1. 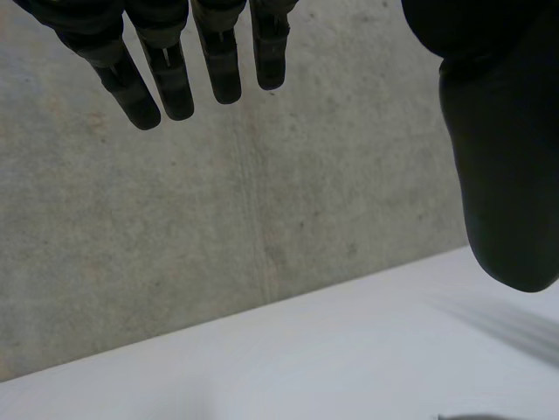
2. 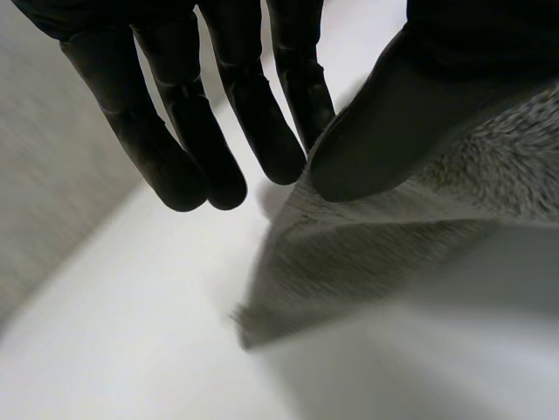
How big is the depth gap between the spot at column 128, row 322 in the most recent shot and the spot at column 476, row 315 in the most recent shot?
18.4 centimetres
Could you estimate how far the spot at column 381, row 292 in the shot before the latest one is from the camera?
69.8 centimetres
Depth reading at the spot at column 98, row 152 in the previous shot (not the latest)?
59.4 centimetres
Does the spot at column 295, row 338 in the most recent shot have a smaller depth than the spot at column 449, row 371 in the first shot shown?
yes
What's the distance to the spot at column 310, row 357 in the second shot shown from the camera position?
21.0 centimetres
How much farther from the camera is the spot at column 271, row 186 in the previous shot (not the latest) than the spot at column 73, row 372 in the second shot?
35.2 centimetres
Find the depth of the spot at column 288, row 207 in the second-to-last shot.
72.1 centimetres
